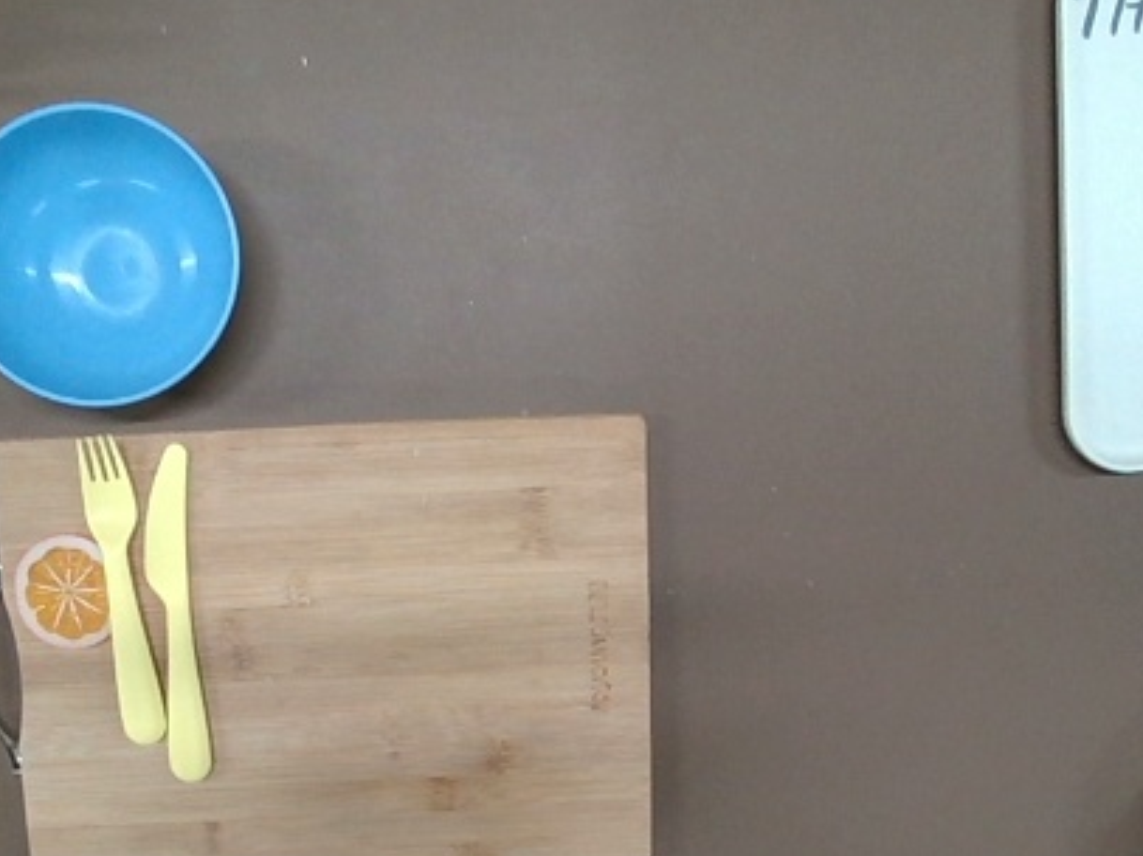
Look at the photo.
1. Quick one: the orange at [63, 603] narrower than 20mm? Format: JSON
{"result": false}
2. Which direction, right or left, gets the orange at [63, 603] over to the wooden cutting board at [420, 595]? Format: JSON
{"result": "right"}
